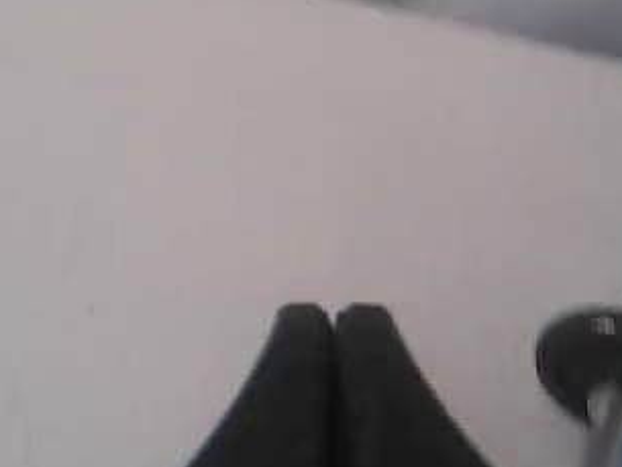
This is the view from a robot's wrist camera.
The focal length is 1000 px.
the surface at (137, 351) vs the surface at (339, 72) nearer = The surface at (137, 351)
the surface at (227, 372) vs the surface at (204, 7) nearer = The surface at (227, 372)
the surface at (557, 253) vs the surface at (527, 125) nearer = The surface at (557, 253)
the surface at (137, 351) ↔ the surface at (527, 125) distance = 13.1 inches
direct distance the surface at (557, 253)–the surface at (551, 182) = 2.6 inches
lens-to-surface at (551, 182) distance = 24.5 inches
line length the surface at (339, 72) to the surface at (204, 7) = 3.9 inches
